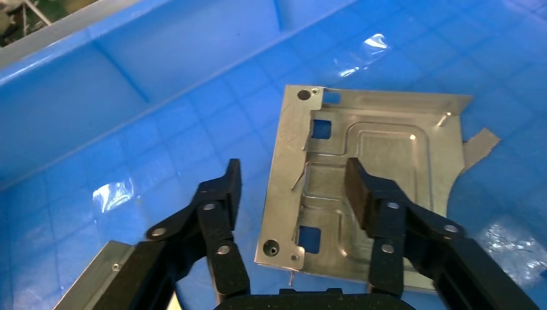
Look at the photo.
Input: Range to the surface at (x=386, y=124)?
Output: 20.8 centimetres
Input: Range to the surface at (x=273, y=279)?
Output: 18.2 centimetres
Input: Range to the surface at (x=454, y=119)?
Output: 20.4 centimetres
Input: Range to the surface at (x=404, y=116)?
Output: 20.8 centimetres
